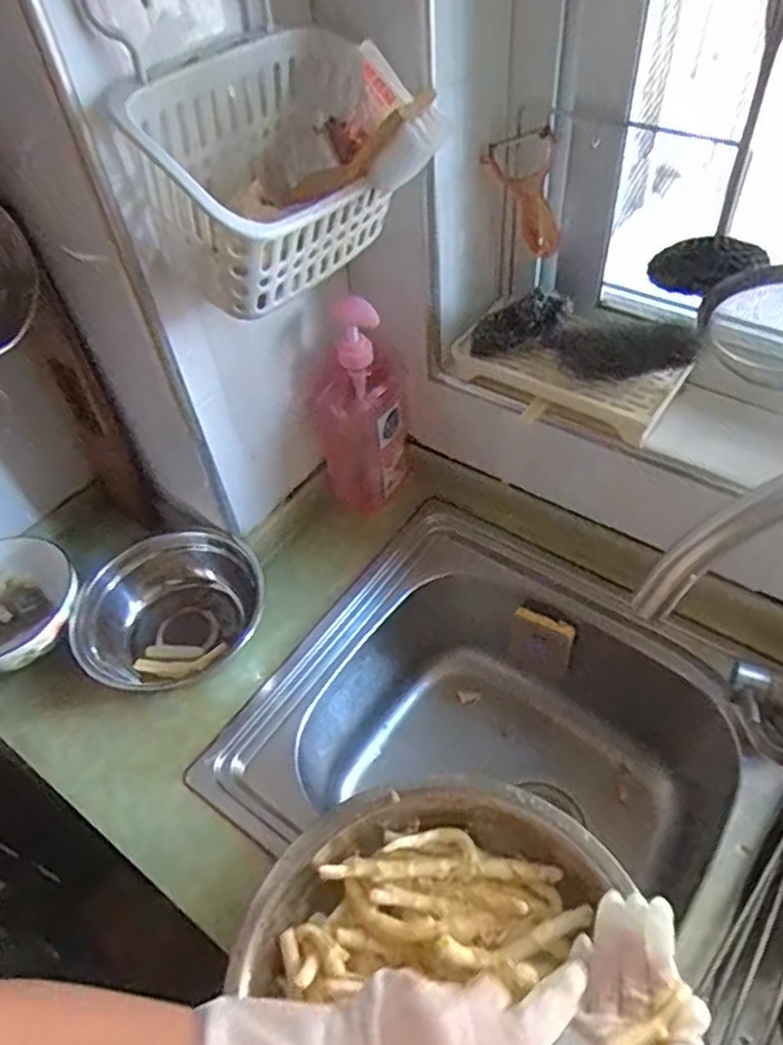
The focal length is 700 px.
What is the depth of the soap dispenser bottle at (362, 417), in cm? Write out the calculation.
Edges: (357, 295), (356, 510)
Physical size ≈ 23.7 cm
Size in pixels = √((357 − 356)² + (510 − 295)²) = 215 px
Distance from the camera = focal length × physical size ÷ size in pixels = 700 × 23.7 ÷ 215 = 77.2 cm
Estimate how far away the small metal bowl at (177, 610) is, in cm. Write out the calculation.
Edges: (71, 611), (262, 610)
Physical size ≈ 20.6 cm
Size in pixels = √((262 − 71)² + (611 − 610)²) = 191 px
Distance from the camera = focal length × physical size ÷ size in pixels = 700 × 20.6 ÷ 191 = 75.5 cm
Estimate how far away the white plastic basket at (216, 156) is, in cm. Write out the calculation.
Edges: (215, 53), (295, 298)
Physical size ≈ 19.3 cm
Size in pixels = √((295 − 215)² + (298 − 53)²) = 258 px
Distance from the camera = focal length × physical size ÷ size in pixels = 700 × 19.3 ÷ 258 = 52.4 cm
